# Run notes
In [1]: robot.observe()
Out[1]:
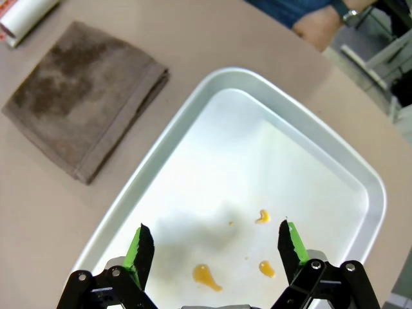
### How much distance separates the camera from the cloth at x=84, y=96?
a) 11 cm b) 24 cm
b)

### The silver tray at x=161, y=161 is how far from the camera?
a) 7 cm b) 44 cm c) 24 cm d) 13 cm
c)

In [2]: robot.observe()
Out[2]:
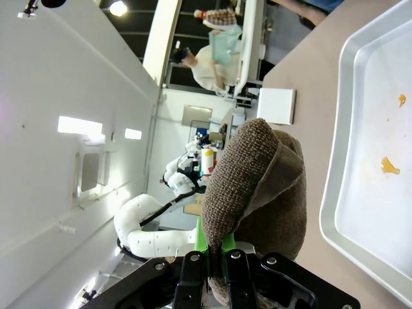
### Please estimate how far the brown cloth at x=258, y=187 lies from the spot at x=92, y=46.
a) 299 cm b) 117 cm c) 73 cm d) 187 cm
a)

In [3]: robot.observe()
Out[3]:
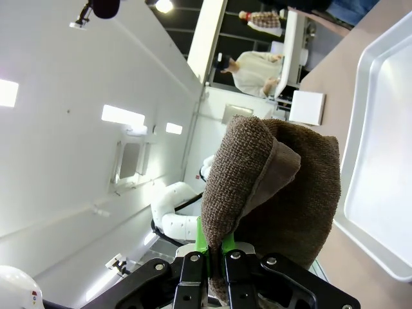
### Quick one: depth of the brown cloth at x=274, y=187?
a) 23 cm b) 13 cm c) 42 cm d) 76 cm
b)

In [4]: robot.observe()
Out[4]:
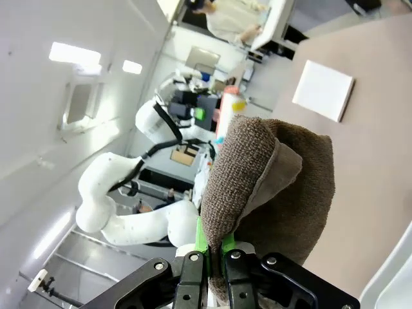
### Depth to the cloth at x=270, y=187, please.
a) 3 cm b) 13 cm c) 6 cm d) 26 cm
b)

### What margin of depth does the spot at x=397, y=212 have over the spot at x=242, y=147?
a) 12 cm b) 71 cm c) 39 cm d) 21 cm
a)

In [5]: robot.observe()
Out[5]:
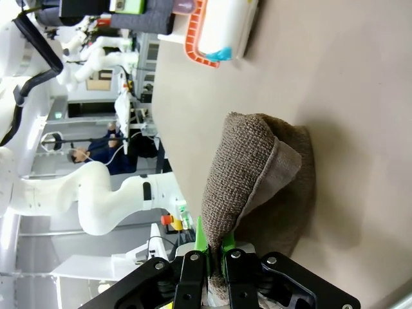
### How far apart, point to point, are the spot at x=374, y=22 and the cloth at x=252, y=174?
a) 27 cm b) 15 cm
b)

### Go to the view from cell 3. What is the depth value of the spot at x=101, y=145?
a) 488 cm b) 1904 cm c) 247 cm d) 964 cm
c)

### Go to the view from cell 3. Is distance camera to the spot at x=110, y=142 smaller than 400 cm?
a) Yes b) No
a)

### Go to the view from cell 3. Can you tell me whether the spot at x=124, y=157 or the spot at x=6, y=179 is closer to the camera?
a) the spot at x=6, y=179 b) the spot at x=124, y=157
a)

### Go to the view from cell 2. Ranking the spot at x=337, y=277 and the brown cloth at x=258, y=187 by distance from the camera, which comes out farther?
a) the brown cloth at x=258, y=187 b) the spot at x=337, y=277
b)

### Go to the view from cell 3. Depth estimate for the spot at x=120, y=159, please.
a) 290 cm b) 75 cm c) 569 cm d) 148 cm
a)

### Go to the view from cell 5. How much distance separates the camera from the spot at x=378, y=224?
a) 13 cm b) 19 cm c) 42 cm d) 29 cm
a)

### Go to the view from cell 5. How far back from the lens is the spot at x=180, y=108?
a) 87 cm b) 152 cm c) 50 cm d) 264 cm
c)

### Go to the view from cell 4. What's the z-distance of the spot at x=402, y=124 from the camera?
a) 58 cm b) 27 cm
b)

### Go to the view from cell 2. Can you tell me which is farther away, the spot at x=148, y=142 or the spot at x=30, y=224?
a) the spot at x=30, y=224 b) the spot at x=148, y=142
b)

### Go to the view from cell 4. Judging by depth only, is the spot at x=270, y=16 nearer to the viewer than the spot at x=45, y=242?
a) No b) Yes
b)

